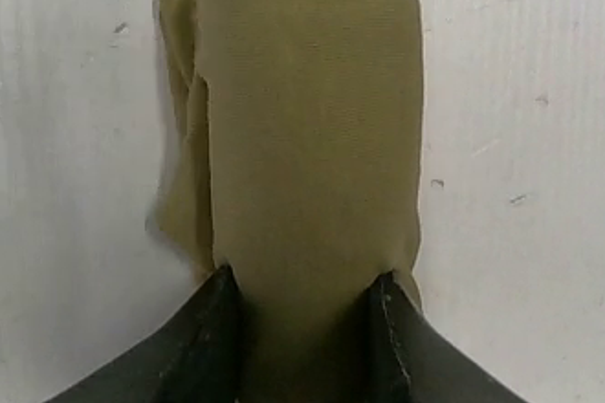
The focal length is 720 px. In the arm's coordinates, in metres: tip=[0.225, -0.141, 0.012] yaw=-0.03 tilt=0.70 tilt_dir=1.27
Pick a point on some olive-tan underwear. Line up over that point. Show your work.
Olive-tan underwear: at (310, 121)
Where the gripper would land: (307, 281)
Error right in the image ~ -0.004 m
Error up in the image ~ 0.036 m
Image right, in the arm's axes = (cos(yaw), sin(yaw)) = (cos(-0.03), sin(-0.03)) = (1.000, -0.030)
Image up, in the arm's axes = (-sin(yaw), cos(yaw)) = (0.030, 1.000)
Move = error right * image right + error up * image up = -0.004 * (1.000, -0.030) + 0.036 * (0.030, 1.000) = (-0.003, 0.036) m
Target = tip + move = (0.225, -0.141) + (-0.003, 0.036) = (0.222, -0.105) m
Length of the move = sqrt((-0.003)**2 + 0.036**2) = 0.036 m
Lined up already (within 0.02 m)? 0.036 >= 0.02, so no
